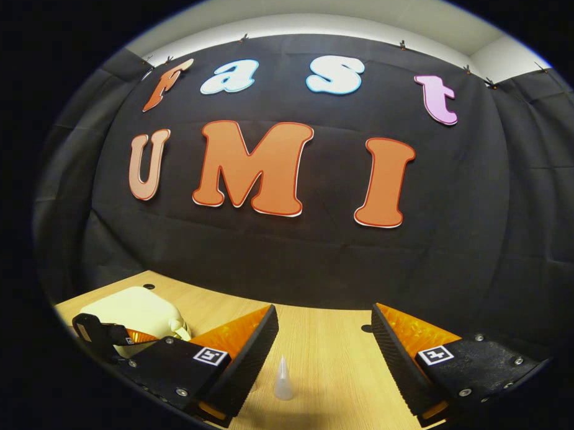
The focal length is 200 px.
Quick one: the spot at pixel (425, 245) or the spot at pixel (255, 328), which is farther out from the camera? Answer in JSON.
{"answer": "spot at pixel (425, 245)"}
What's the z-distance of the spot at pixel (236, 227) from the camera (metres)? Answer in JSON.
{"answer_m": 0.583}
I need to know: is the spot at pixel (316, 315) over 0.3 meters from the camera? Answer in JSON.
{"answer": true}
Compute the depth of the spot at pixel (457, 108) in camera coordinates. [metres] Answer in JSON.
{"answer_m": 0.421}
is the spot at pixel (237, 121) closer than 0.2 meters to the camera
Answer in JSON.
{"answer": false}
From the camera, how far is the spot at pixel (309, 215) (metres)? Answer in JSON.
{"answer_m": 0.546}
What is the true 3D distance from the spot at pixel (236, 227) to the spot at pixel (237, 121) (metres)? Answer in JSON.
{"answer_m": 0.371}
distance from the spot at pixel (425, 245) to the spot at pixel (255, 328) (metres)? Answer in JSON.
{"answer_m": 0.612}
